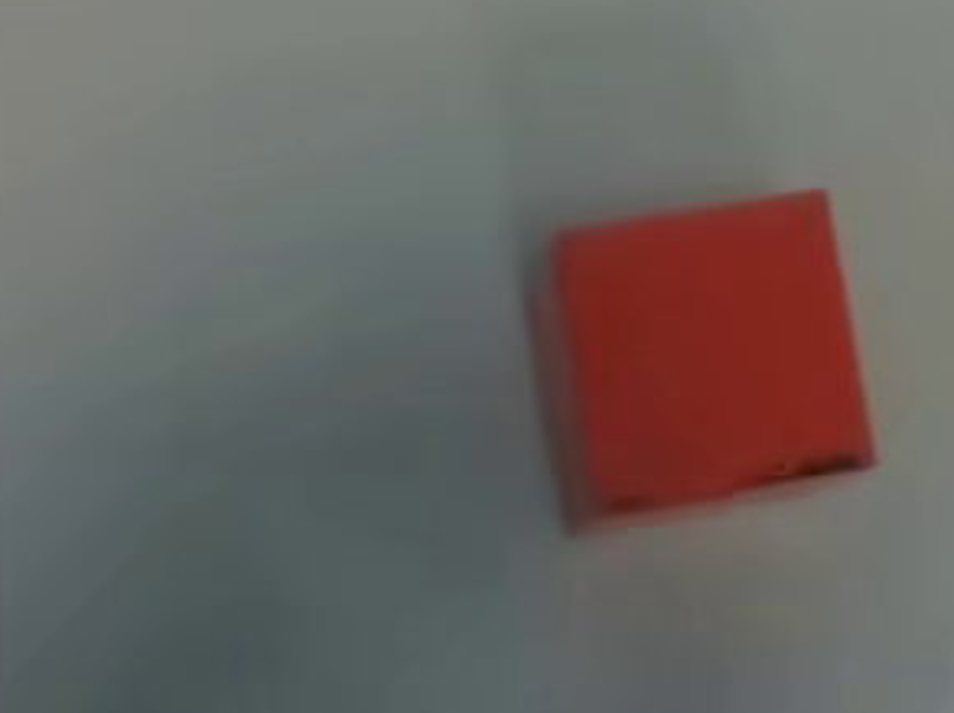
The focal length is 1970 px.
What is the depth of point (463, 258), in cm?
33.0
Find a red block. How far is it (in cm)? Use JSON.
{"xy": [701, 356], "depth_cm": 28.8}
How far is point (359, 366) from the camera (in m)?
0.325
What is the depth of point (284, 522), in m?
0.320
